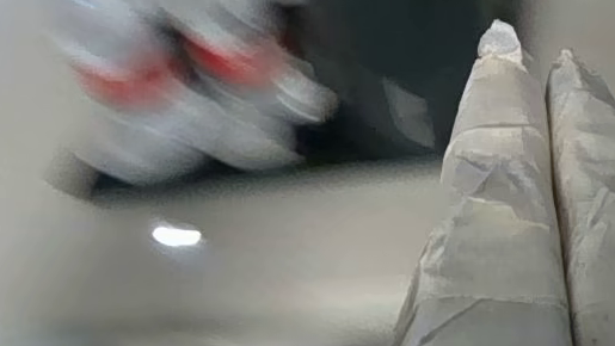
real distance the spot at 388,205 to the spot at 590,4: 24.7 cm
real distance the spot at 117,344 to the spot at 352,127: 20.1 cm
real distance the spot at 158,196 to the spot at 118,7: 12.8 cm
